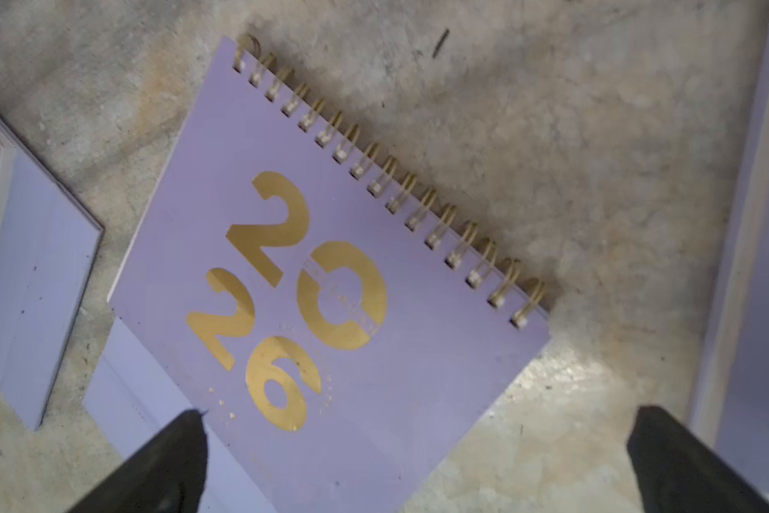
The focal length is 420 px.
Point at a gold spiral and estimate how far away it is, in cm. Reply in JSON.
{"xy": [265, 61], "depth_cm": 16.5}
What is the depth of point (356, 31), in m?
0.15
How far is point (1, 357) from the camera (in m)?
0.27
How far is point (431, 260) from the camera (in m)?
0.14
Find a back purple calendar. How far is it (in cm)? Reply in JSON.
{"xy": [316, 329], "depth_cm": 15.9}
